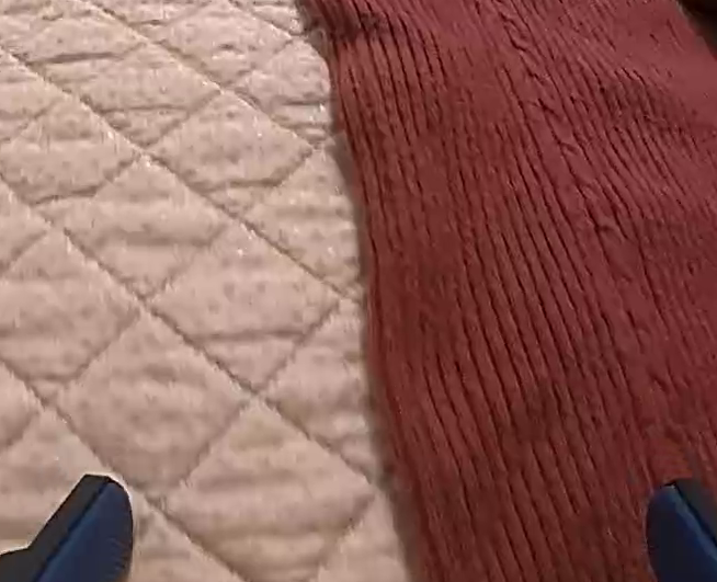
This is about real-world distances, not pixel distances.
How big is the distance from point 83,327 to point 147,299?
0.048 feet

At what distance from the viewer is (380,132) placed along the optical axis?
0.151m

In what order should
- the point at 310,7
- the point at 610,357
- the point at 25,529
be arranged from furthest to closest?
the point at 310,7
the point at 610,357
the point at 25,529

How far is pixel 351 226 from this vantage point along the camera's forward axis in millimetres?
152

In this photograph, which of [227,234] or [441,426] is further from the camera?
[227,234]

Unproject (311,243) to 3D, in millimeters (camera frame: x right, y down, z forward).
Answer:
(-10, -10, 148)

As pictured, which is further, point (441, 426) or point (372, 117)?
point (372, 117)

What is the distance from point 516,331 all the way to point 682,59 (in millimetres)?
133

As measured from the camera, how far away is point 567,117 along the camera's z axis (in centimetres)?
17.2

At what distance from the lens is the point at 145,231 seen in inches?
5.59

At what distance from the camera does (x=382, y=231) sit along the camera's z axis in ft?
0.465

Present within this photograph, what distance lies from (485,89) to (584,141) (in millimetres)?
30

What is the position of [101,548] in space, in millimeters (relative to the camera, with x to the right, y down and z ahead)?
(-41, 41, 97)

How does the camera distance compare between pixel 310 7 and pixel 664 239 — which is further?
pixel 310 7

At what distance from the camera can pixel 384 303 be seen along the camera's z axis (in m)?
0.135

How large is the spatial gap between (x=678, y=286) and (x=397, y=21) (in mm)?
100

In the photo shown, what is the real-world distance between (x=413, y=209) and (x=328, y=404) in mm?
46

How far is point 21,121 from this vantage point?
152mm

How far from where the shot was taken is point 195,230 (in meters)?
0.145

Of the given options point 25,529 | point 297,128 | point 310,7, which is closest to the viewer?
point 25,529

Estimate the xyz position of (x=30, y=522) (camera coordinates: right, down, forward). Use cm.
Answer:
(-6.0, 4.2, 10.8)

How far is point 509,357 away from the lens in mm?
134

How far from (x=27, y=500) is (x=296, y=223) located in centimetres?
8.2
